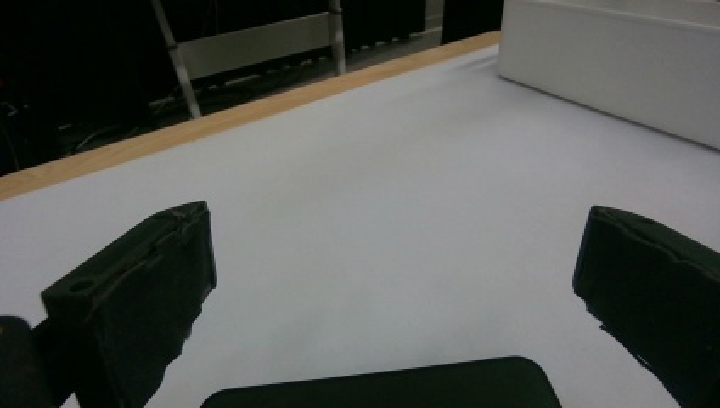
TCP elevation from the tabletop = 4.3 inches
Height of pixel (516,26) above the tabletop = 2.6 inches
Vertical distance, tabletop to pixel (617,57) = 2.3 inches
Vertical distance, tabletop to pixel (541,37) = 2.4 inches
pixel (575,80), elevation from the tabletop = 1.1 inches
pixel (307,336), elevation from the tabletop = 0.0 inches
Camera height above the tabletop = 7.4 inches
